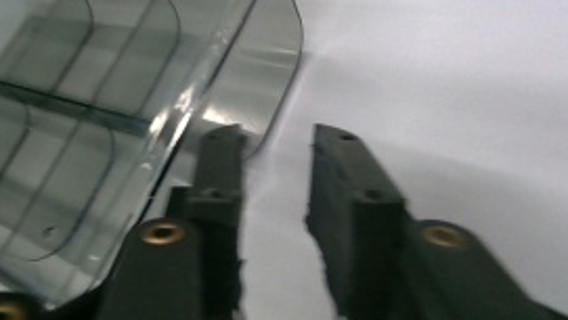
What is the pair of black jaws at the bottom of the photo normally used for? The jaws are normally used for grasping and holding objects.
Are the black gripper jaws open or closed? Open, with a gap between them.
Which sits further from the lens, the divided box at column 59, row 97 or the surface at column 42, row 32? The surface at column 42, row 32.
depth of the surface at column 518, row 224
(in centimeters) 13.3 centimeters.
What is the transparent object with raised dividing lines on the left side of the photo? It appears to be a clear plastic container divided into compartments.
